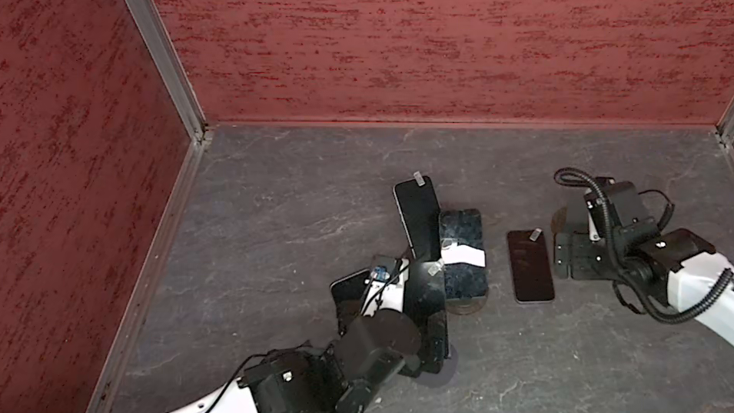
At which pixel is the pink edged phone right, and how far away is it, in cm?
(530, 255), 102.2 cm
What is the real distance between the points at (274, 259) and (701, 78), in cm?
93.8
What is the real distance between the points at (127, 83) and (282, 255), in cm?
41.7
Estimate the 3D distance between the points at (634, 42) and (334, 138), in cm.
64.6
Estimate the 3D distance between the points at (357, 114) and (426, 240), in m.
0.40
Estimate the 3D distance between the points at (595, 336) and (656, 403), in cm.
13.2
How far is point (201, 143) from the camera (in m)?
1.23
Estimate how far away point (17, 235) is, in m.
0.74
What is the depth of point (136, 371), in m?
0.89
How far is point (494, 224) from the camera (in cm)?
107.7
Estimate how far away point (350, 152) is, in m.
1.18
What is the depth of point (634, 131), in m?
1.23
